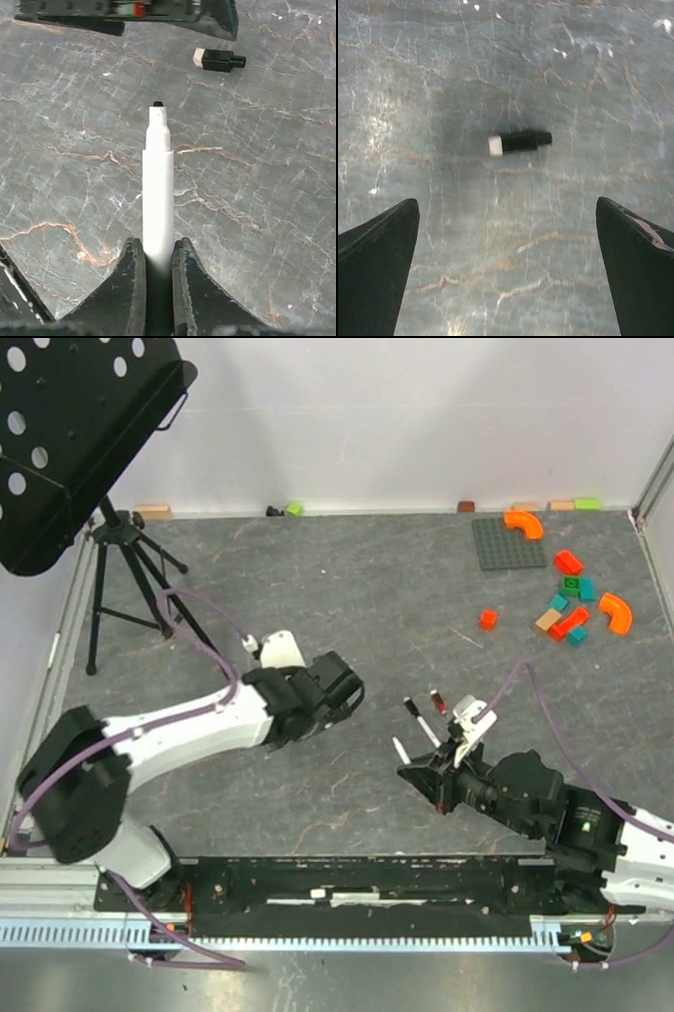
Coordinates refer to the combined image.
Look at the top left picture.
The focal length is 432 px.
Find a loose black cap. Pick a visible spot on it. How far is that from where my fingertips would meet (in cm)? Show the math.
Where the fingertips would meet: pixel (162, 246), depth: about 15.0 cm
Loose black cap: pixel (217, 58), depth: about 33.4 cm
Forward = object depth - fingertip depth = 33.4 - 15.0 = 18.4 cm
Right of the fingertips: about 4.1 cm
Down from the fingertips: about -12.5 cm
Total distance = sqrt(forward^2 + right^2 + down^2) = sqrt(18.4^2 + 4.1^2 + (-12.5)^2) = 22.6 cm
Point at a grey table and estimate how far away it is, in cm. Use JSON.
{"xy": [305, 87], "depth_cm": 31.5}
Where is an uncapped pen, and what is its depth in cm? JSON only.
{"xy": [157, 181], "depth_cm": 12.2}
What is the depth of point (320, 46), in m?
0.324
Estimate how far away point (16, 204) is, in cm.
34.7
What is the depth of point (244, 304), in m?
0.268
